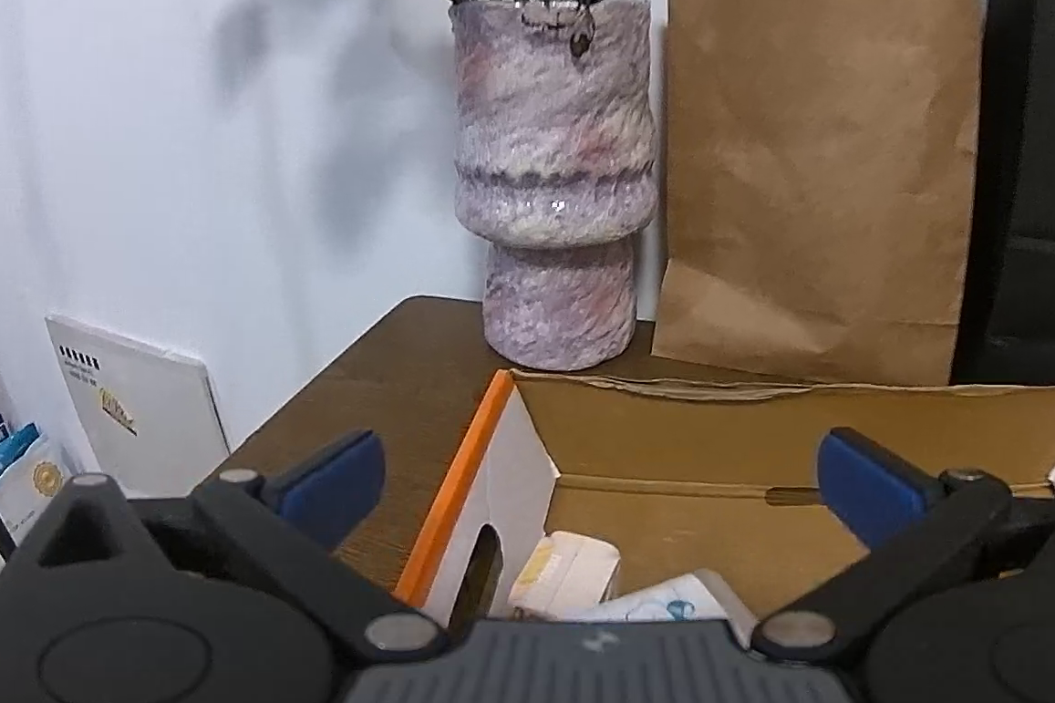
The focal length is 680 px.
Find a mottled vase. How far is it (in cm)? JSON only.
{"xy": [554, 120], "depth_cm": 38.0}
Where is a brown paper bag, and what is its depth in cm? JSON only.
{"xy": [823, 100], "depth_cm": 39.6}
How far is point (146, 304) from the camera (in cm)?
73.6
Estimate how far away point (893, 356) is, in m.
0.416
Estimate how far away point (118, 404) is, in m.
0.831
